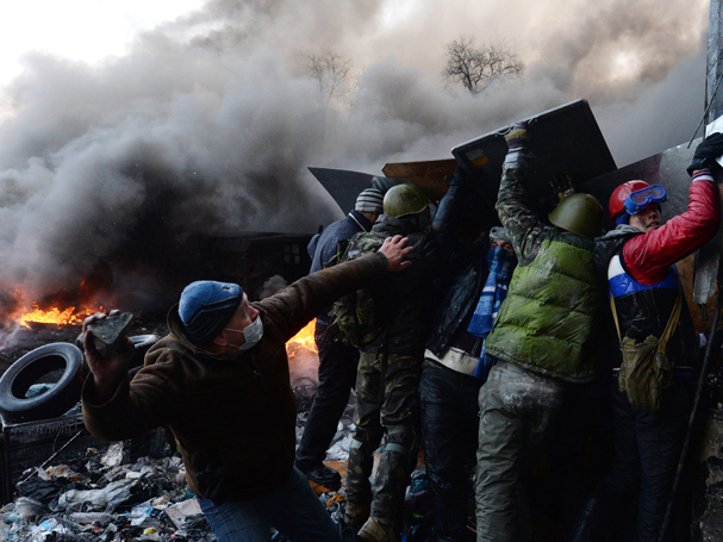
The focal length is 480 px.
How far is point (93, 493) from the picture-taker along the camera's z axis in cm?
395

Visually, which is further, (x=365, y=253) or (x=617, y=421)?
(x=365, y=253)

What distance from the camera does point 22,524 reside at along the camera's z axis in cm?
351

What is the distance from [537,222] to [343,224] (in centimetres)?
173

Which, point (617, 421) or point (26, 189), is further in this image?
point (26, 189)

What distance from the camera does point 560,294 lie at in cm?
244

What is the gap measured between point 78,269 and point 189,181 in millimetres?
3709

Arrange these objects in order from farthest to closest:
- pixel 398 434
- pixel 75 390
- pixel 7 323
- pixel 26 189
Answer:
pixel 26 189 → pixel 7 323 → pixel 75 390 → pixel 398 434

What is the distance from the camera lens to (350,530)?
303 cm

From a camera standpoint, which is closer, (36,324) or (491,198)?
(491,198)

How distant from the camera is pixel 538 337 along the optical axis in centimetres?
245

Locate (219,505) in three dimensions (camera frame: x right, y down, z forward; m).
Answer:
(-0.62, 1.02, 2.09)

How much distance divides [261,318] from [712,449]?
235 cm

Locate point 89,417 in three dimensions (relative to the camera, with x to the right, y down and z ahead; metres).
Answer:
(-0.90, 0.49, 1.60)

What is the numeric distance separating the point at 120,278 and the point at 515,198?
13.0m

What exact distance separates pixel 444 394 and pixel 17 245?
12625 mm

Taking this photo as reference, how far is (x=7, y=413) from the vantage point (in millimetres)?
4118

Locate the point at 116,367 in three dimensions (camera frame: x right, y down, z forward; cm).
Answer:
(-83, 33, 162)

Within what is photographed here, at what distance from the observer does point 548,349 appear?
2438 millimetres

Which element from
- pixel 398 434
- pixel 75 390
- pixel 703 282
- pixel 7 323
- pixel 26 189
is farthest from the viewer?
pixel 26 189

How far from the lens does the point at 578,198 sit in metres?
2.62

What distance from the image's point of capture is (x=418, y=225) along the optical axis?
10.7 ft

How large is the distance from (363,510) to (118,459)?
9.16ft
